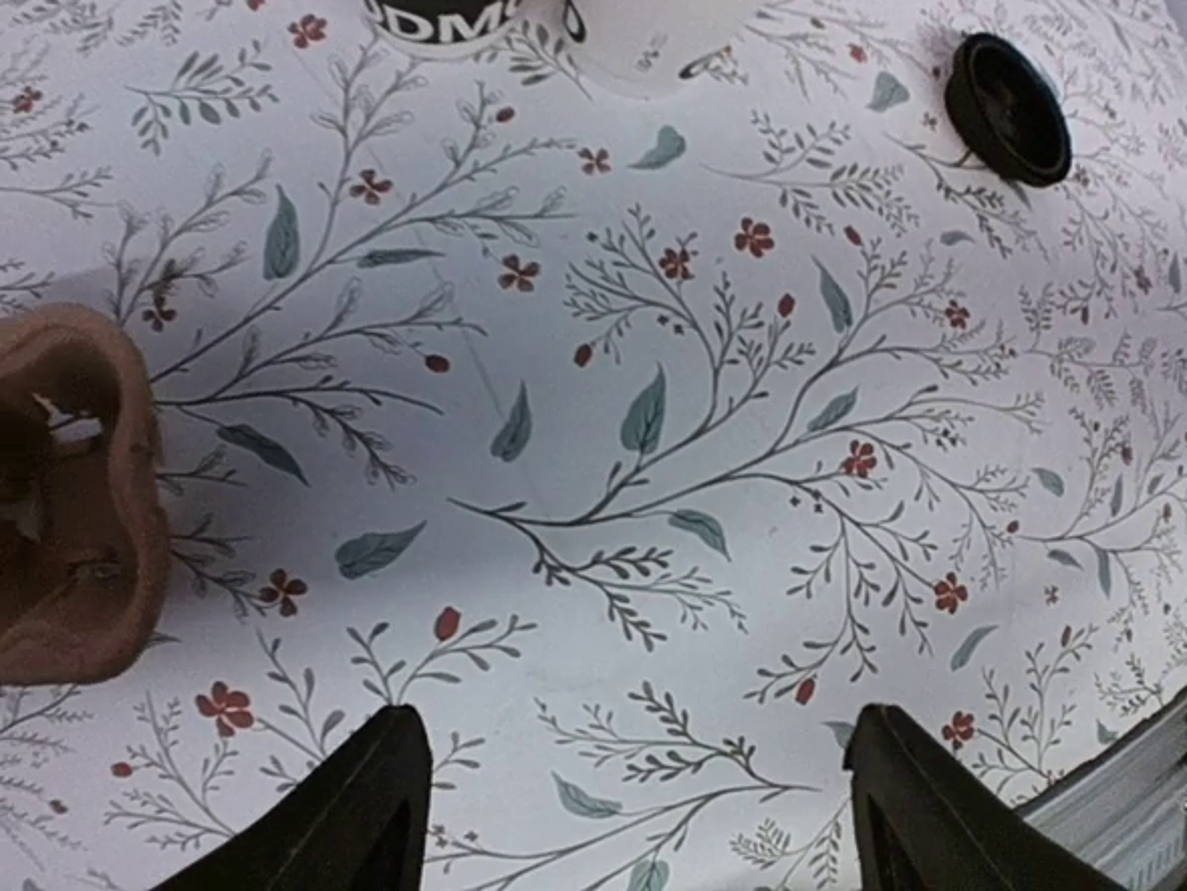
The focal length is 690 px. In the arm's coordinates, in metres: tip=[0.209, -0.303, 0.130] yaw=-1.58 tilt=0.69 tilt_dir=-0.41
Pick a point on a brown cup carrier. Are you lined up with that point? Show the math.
Brown cup carrier: at (83, 587)
Where the gripper would land if lowered vertically: (523, 624)
Gap right in the image ~ -0.145 m
Gap up in the image ~ 0.006 m
Image right, in the arm's axes = (cos(yaw), sin(yaw)) = (cos(-1.58), sin(-1.58)) = (-0.009, -1.000)
Image up, in the arm's axes = (-sin(yaw), cos(yaw)) = (1.000, -0.009)
Move = gap right * image right + gap up * image up = -0.145 * (-0.009, -1.000) + 0.006 * (1.000, -0.009) = (0.007, 0.145) m
New position = tip + move = (0.209, -0.303) + (0.007, 0.145) = (0.216, -0.158) m
Distance to move = sqrt(0.007**2 + 0.145**2) = 0.145 m
Lined up (within 0.02 m)? 0.145 >= 0.02, so no
